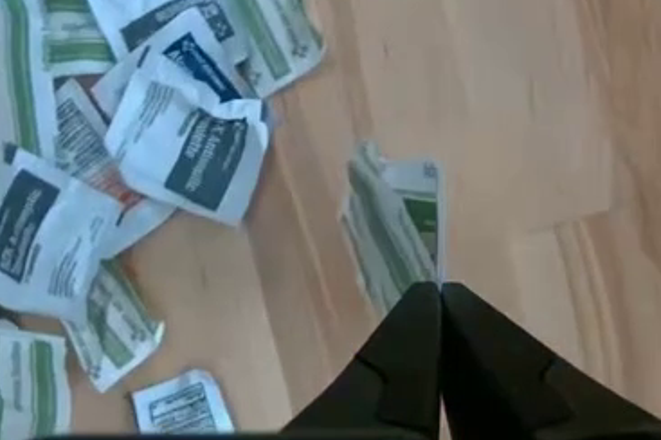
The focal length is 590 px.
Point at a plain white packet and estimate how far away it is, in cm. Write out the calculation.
Pixel: (44, 220)
Opposite edges: (15, 311), (60, 170)
Size in the image = sqrt((60 - 15)**2 + (311 - 170)**2) = 148 px
True size ~ 5.3 cm
Distance = focal length * true size / size in the image = 590 * 5.3 / 148 = 21.1 cm
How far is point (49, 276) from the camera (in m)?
0.205
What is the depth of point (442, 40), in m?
0.207
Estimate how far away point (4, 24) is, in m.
0.214
